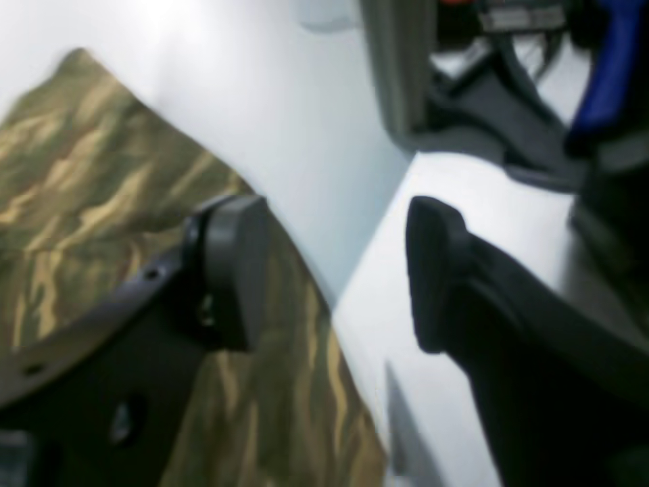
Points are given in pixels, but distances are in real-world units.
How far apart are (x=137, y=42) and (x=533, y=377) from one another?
41.2cm

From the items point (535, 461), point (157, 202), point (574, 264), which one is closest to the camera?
point (535, 461)

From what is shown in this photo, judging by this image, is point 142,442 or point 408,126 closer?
point 142,442

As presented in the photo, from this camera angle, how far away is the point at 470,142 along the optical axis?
0.21m

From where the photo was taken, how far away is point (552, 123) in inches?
7.90

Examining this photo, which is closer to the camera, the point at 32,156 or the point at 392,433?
the point at 392,433

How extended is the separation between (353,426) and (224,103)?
0.794 feet

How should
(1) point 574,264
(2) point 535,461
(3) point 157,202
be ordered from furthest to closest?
(3) point 157,202 > (1) point 574,264 > (2) point 535,461

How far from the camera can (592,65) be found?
0.687 feet

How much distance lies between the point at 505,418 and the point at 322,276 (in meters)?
0.15

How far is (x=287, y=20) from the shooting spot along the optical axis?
0.982 ft

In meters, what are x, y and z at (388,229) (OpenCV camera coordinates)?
(0.037, -0.008, 0.214)

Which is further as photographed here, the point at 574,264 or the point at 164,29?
the point at 164,29

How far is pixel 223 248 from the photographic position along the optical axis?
0.09 meters

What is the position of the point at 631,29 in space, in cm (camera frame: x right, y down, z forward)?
(16.1, -11.2, 18.8)

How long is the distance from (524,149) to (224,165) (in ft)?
0.63

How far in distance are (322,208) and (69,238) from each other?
0.20 meters

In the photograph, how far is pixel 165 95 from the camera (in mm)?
311

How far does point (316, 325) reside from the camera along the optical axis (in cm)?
20.8

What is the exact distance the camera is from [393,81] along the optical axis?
0.614 feet

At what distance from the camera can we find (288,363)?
0.675 ft

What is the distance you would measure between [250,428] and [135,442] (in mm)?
146

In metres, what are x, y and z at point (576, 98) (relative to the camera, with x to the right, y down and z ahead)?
(0.143, -0.082, 0.205)
